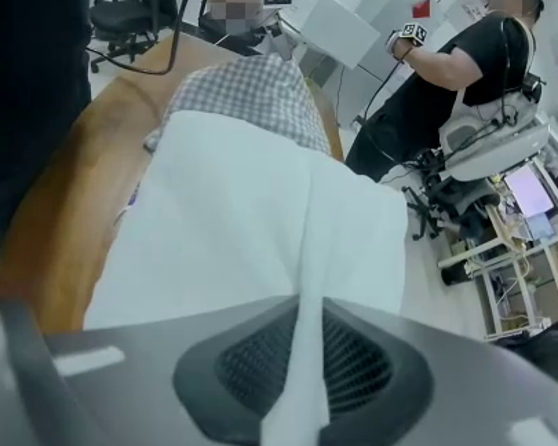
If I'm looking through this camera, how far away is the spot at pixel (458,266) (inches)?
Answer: Around 65.3 in.
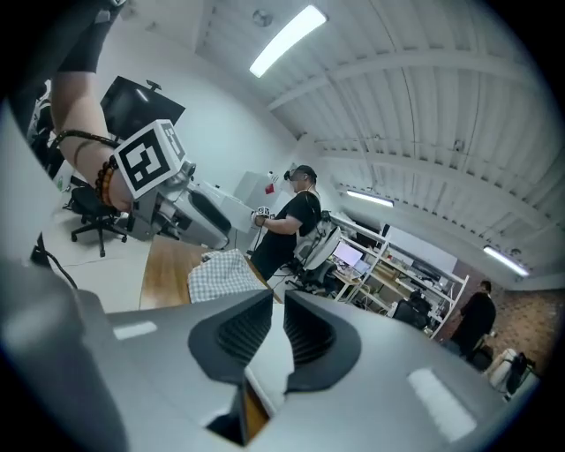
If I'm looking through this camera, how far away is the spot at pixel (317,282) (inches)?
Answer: Around 84.7 in.
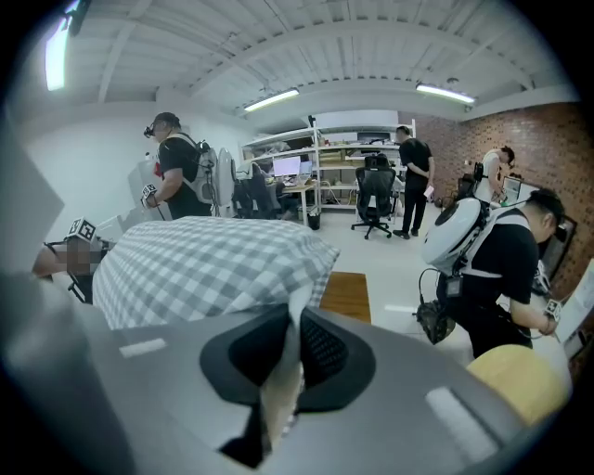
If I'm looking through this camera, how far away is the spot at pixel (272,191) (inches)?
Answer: Around 81.3 in.
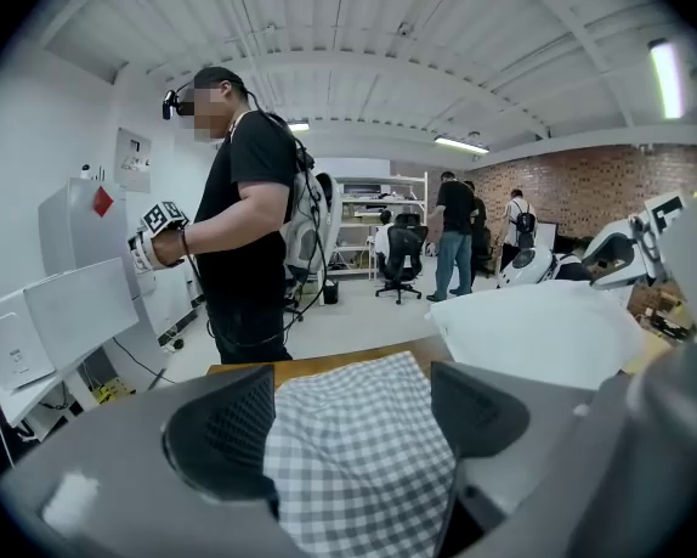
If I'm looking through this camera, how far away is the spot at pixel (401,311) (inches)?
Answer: Around 89.9 in.
